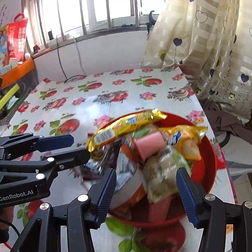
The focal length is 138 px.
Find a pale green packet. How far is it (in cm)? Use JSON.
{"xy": [164, 168], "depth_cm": 17.2}
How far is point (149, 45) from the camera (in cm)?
55.8
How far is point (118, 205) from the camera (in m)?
0.153
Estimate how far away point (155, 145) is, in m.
0.196
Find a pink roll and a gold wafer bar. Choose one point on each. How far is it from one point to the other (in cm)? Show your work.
Pink roll: at (151, 142), depth: about 19.5 cm
Gold wafer bar: at (123, 128), depth: about 20.5 cm
Offset in the image plane: about 4.6 cm
Depth offset = 20.5 - 19.5 = 1.0 cm
Straight-line distance = sqrt(offset in the image plane^2 + depth offset^2) = sqrt(4.6^2 + 1.0^2) = 4.7 cm
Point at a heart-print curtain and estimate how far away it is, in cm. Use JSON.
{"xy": [224, 38], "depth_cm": 45.0}
